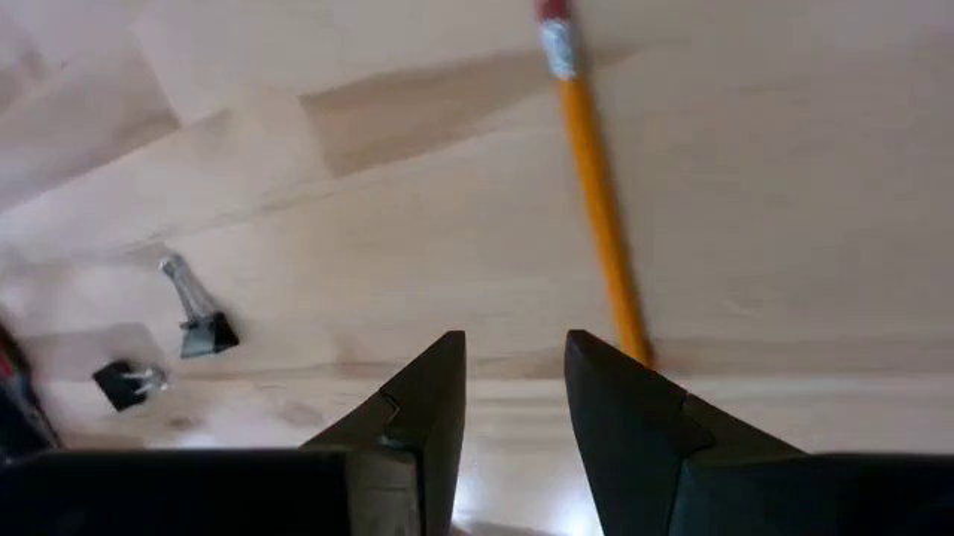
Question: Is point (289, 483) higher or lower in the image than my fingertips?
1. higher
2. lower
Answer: 2

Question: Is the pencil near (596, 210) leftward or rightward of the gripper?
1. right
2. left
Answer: 1

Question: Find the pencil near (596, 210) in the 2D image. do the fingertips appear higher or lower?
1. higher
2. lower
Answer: 2

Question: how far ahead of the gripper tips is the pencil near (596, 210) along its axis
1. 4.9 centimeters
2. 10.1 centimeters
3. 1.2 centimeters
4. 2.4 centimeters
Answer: 1

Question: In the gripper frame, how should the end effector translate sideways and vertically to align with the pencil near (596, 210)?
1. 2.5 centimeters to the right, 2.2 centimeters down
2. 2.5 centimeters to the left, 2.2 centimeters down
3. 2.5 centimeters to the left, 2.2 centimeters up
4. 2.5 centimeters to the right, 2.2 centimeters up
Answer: 4

